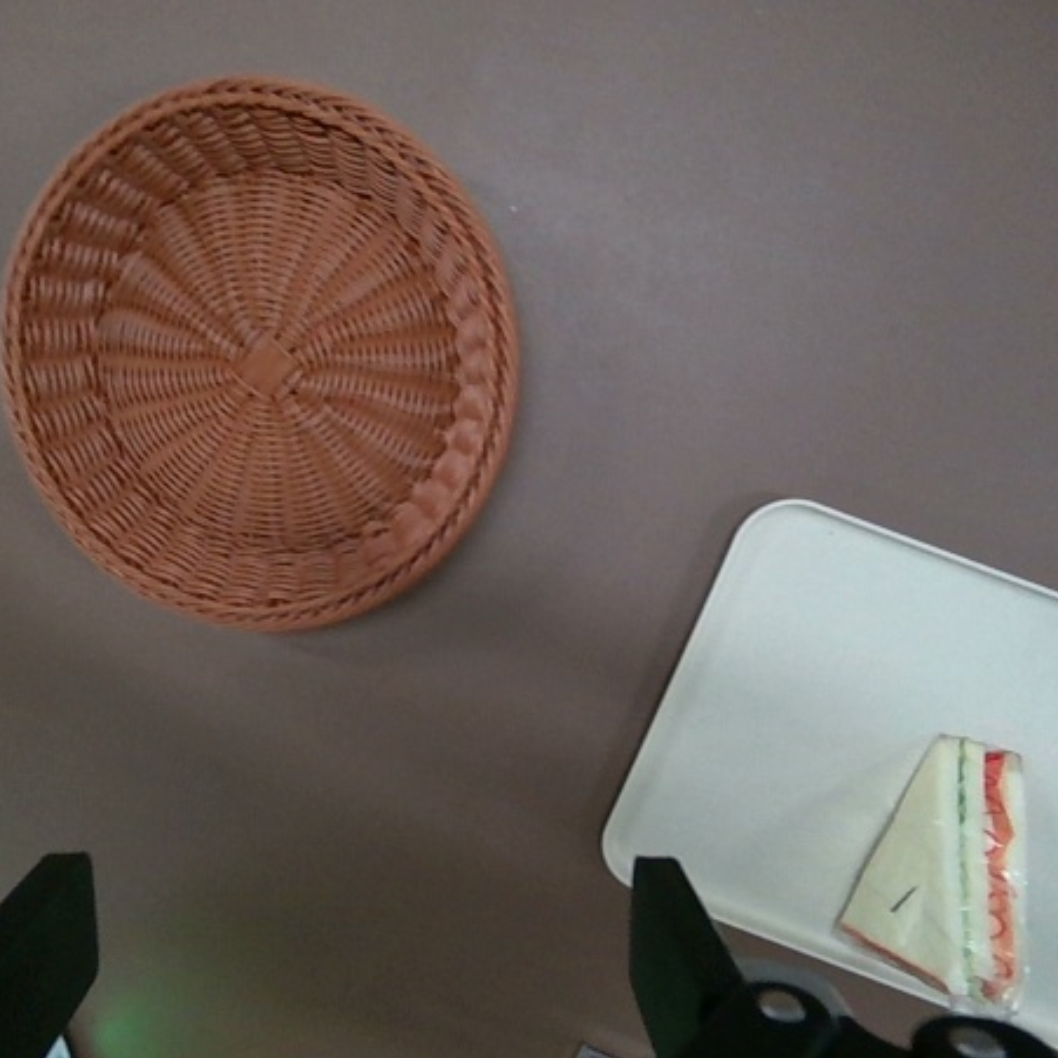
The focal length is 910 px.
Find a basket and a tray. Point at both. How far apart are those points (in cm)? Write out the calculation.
Basket: pixel (256, 329), depth ≈ 52.1 cm
Tray: pixel (845, 643), depth ≈ 53.4 cm
Difference in the image plane ≈ 38.8 cm
Depth difference = 53.4 - 52.1 = 1.3 cm
Distance = √(difference in the image plane² + depth difference²) = √(38.8² + 1.3²) = 38.8 cm
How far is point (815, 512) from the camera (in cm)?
51.9
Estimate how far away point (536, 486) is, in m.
0.540
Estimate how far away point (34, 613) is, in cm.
60.3
